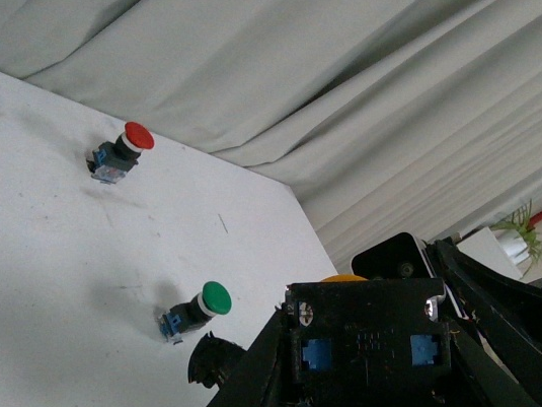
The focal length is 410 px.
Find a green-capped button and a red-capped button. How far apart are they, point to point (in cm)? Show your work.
Green-capped button: pixel (216, 297), depth ≈ 42.7 cm
Red-capped button: pixel (137, 134), depth ≈ 46.5 cm
Difference in the image plane ≈ 20.8 cm
Depth difference = 46.5 - 42.7 = 3.8 cm
Total distance = √(difference in the image plane² + depth difference²) = √(20.8² + 3.8²) = 21.1 cm
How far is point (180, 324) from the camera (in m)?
0.422
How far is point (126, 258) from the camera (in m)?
0.444
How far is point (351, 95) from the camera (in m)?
0.732
